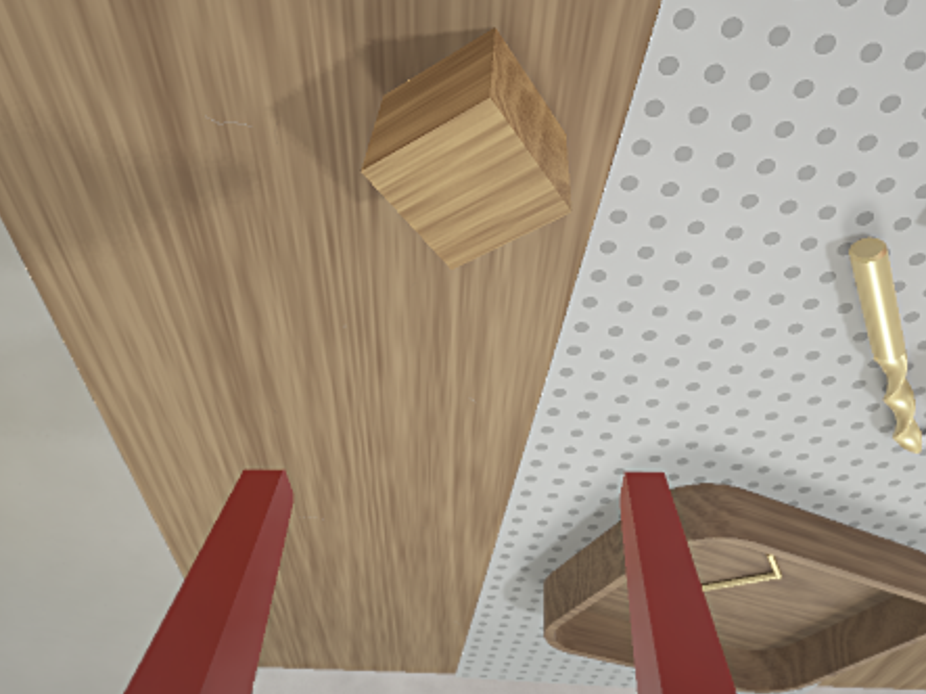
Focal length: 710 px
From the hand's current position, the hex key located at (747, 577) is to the right.
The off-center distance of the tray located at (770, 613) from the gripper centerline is 16.3 cm right.
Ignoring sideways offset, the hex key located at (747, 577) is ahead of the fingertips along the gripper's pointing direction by 12.2 cm.
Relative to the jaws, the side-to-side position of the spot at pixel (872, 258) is 12.5 cm right.
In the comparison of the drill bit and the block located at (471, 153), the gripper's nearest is the block.
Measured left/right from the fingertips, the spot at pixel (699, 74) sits 6.1 cm right.
